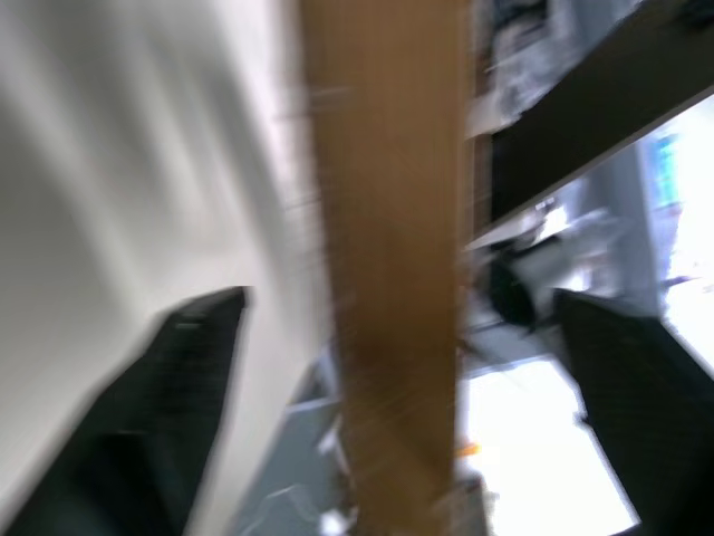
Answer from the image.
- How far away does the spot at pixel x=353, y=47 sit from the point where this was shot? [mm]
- 60mm
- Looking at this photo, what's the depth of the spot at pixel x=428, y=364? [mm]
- 72mm
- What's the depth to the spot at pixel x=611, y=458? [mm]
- 76mm
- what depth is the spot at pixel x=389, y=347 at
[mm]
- 72mm
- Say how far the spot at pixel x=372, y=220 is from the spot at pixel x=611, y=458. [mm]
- 60mm
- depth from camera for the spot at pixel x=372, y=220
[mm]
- 66mm
